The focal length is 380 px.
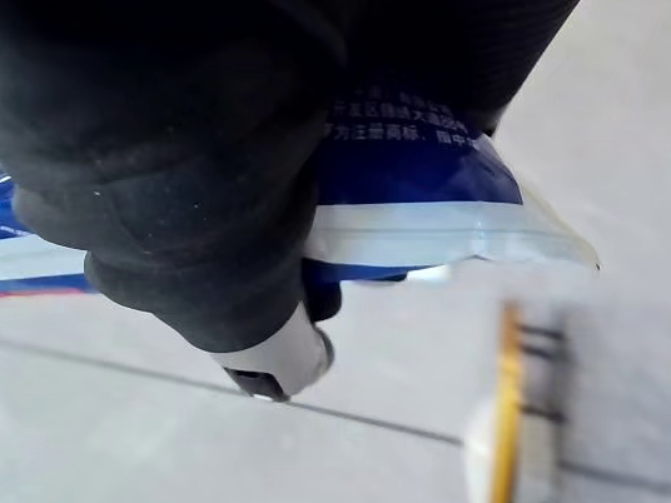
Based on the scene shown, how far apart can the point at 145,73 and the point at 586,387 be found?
0.43m

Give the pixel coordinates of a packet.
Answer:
(421, 190)

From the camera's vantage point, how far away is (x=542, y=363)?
0.37 m

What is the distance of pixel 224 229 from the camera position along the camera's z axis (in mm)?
68

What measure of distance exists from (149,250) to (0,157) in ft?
0.09

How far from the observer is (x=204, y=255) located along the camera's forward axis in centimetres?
7.2

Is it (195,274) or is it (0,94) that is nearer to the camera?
(0,94)

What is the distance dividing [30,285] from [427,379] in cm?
40.0

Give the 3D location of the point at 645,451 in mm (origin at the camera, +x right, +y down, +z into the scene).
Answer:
(291, 188, 350)

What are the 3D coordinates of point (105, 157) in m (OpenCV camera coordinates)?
(-0.034, -0.014, 0.056)

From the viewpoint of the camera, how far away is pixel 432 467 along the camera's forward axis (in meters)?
0.46

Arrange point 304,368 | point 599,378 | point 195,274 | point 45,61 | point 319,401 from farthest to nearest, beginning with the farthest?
point 319,401
point 599,378
point 304,368
point 195,274
point 45,61

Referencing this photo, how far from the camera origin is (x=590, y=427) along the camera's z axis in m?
0.37

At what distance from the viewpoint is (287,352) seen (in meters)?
0.09

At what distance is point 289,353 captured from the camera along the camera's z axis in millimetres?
90

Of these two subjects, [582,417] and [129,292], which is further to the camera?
[582,417]

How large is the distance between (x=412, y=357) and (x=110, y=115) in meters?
0.42

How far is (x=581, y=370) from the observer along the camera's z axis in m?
0.36
